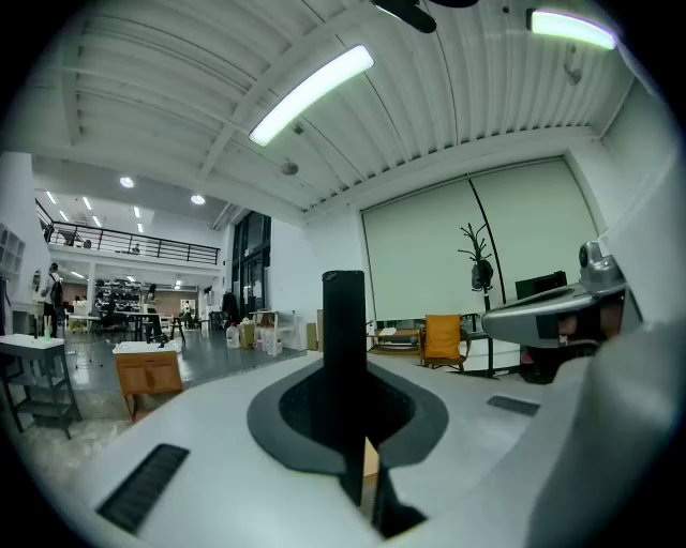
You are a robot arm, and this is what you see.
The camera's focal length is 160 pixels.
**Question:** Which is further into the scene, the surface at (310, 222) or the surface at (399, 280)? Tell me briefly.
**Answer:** Farther: the surface at (310, 222)

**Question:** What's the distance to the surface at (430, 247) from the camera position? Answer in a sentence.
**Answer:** I'd estimate 2.09 meters.

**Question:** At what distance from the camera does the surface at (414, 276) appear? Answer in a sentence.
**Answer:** It's roughly 2.18 meters from the lens.

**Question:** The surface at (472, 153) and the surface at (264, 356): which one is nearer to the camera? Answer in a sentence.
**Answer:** The surface at (472, 153) is closer to the camera.

